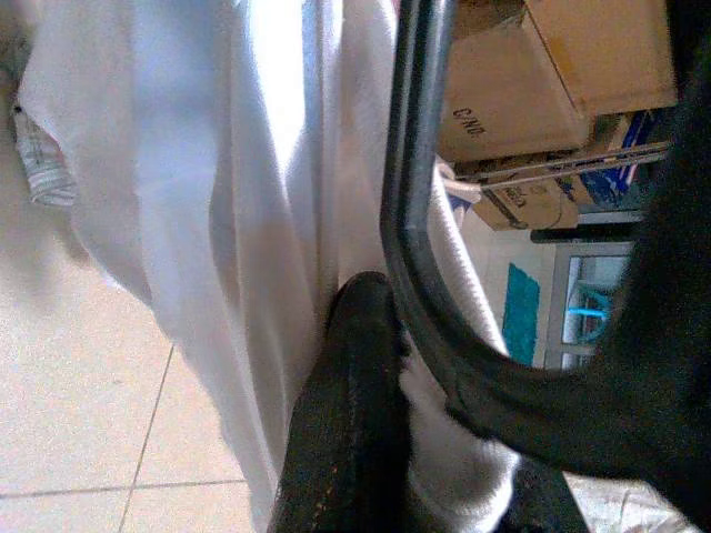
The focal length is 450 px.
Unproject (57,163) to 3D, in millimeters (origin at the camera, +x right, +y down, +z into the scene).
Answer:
(-370, -124, 558)

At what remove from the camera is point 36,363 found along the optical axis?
0.60 meters

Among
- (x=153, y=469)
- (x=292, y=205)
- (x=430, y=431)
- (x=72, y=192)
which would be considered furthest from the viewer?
(x=153, y=469)

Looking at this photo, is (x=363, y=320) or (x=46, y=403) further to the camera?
(x=46, y=403)

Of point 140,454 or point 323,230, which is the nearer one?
point 323,230

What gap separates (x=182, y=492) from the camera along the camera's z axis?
0.75 meters

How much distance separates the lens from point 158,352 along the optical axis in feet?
2.38

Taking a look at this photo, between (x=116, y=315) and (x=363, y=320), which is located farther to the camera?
(x=116, y=315)

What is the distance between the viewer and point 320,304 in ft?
0.27

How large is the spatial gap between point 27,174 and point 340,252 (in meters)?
0.64

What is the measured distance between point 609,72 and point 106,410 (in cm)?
113.8

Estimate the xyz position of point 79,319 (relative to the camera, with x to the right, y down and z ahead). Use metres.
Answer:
(-0.393, 0.082, 0.640)

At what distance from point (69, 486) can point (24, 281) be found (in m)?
0.30

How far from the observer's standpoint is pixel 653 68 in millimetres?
906

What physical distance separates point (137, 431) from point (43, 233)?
32.9cm

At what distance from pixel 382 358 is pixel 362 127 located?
1.72 inches

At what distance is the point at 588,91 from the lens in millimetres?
1008

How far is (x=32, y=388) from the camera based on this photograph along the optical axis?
0.60 meters

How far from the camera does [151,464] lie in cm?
71.8

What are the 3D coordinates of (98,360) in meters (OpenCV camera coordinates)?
(-0.376, 0.145, 0.658)

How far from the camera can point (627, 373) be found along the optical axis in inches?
1.88

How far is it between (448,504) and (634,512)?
1.02m

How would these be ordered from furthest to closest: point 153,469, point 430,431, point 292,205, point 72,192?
point 153,469, point 72,192, point 292,205, point 430,431
